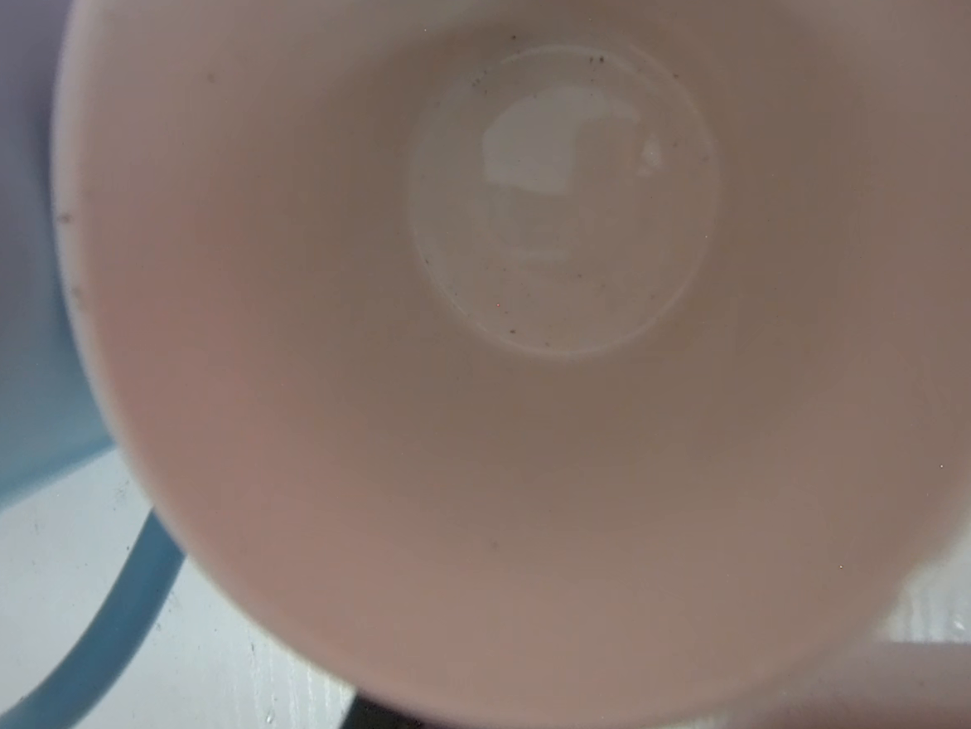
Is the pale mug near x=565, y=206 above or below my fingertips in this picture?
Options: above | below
above
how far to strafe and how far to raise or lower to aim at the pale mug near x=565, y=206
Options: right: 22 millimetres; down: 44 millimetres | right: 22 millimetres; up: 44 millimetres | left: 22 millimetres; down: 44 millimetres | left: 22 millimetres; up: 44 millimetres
right: 22 millimetres; up: 44 millimetres
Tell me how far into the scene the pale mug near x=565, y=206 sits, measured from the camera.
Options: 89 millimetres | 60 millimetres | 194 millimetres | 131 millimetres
131 millimetres
